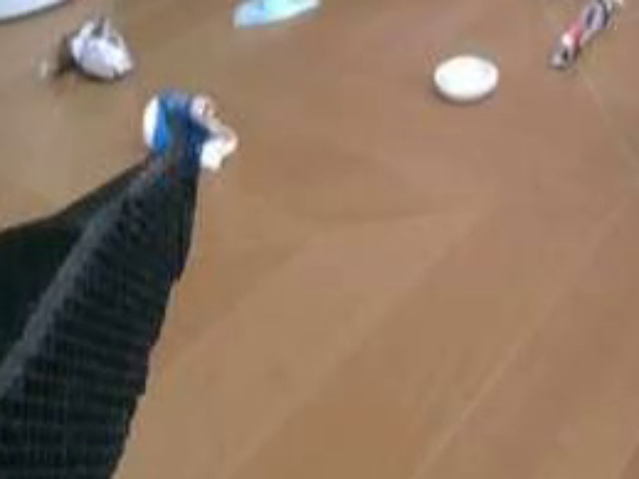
[request] I'd like to know how much farther pixel (418, 97) is than pixel (324, 240) from where the camera is. Report lengths in cm.
[reply] 21.2 cm
[request] distance from camera to pixel (548, 92), in cm?
[reply] 110.8 cm
[request] What's farther from the viewpoint: pixel (329, 109) or pixel (410, 181)?
[reply] Pixel (329, 109)
